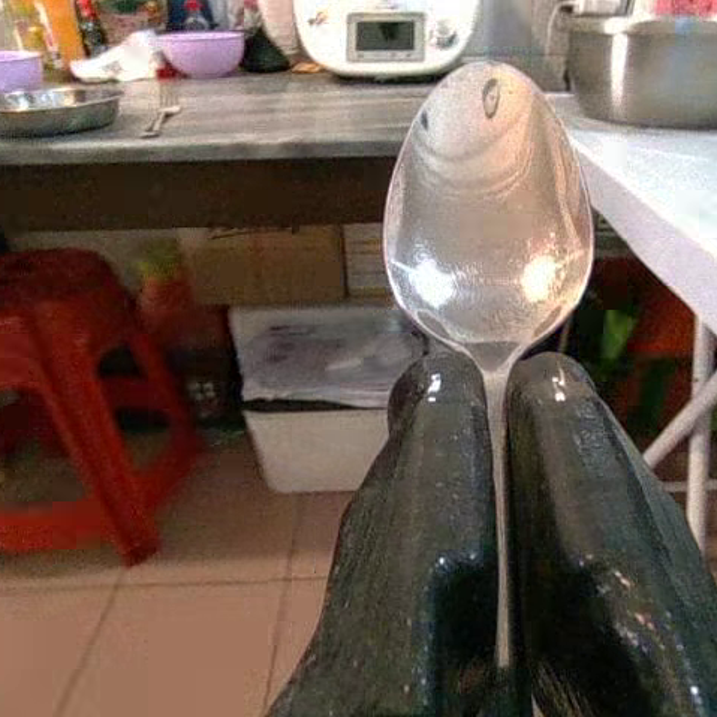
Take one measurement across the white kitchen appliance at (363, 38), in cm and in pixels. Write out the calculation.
Actual span: about 26.2 cm
Opposite edges: (301, 38), (470, 38)
Span in pixels = 470 - 301 = 169 px
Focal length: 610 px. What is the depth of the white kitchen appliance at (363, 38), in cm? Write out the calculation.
Distance = focal length * actual span / span in pixels = 610 * 26.2 / 169 = 94.6 cm
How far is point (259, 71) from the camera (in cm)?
109.7
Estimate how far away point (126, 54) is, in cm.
103.5
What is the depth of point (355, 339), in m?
1.185
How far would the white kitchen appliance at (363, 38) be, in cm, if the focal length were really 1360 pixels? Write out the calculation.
Distance = focal length * actual span / span in pixels = 1360 * 26.2 / 169 = 210.8 cm
